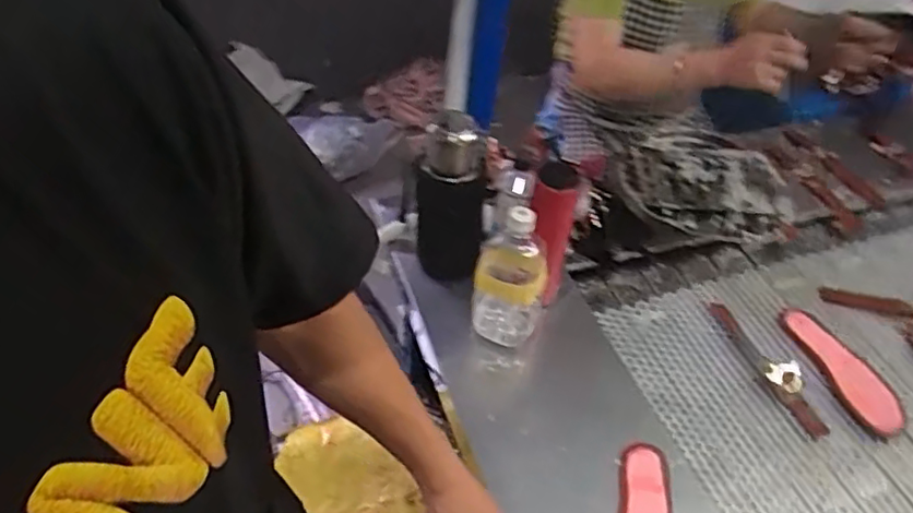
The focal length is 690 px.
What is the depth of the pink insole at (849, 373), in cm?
97.9
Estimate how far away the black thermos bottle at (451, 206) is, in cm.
99.8
